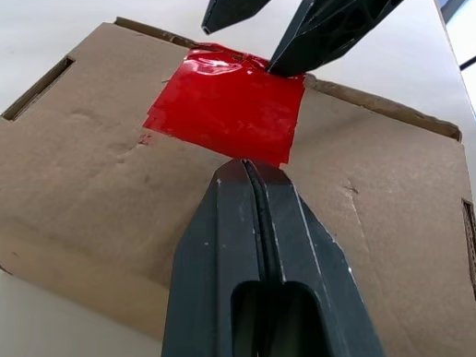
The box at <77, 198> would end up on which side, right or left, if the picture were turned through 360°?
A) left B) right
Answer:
A
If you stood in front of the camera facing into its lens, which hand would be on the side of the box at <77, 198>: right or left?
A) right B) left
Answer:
A
